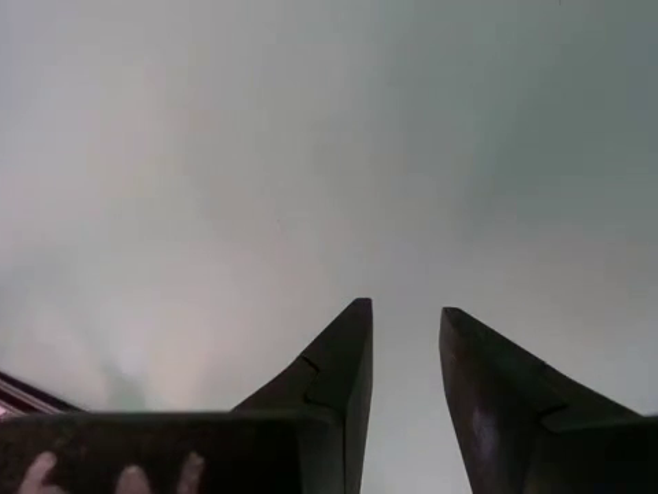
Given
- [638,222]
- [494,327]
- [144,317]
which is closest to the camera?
[638,222]

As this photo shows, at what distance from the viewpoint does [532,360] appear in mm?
74

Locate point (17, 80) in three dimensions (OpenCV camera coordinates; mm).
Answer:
(-115, -62, 172)

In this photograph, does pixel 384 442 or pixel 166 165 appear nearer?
pixel 166 165

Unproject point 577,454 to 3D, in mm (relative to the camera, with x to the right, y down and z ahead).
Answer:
(30, 25, 50)

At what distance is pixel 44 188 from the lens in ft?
0.686

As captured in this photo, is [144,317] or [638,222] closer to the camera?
[638,222]

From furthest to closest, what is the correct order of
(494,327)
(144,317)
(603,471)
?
(144,317), (494,327), (603,471)

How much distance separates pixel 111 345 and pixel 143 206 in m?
0.141

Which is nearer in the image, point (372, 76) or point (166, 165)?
point (372, 76)

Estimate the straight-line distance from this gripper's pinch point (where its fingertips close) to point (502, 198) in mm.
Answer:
40

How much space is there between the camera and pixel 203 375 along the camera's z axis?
0.823 ft

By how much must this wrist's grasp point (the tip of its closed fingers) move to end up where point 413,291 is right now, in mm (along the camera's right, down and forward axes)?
(9, -5, 34)

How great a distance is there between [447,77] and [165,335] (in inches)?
7.99

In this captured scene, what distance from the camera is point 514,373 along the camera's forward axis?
69 millimetres

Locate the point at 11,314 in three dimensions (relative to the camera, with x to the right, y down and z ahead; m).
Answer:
(-0.226, 0.049, 0.332)

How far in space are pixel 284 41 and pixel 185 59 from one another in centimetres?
3.5

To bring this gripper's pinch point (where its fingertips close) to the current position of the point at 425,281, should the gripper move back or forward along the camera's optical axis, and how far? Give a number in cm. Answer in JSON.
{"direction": "forward", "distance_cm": 2.9}

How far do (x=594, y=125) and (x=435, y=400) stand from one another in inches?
4.66

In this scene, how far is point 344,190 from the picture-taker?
0.430 ft

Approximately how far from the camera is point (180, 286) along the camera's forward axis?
0.675 feet

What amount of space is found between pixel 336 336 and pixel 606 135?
71 millimetres

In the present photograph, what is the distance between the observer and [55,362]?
13.88 inches

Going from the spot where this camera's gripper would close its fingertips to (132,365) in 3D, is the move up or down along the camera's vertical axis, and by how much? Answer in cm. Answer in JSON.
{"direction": "down", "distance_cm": 5.6}

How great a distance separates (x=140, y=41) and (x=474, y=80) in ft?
0.322

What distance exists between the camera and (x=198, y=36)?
0.407ft

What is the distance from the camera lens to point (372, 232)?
136mm
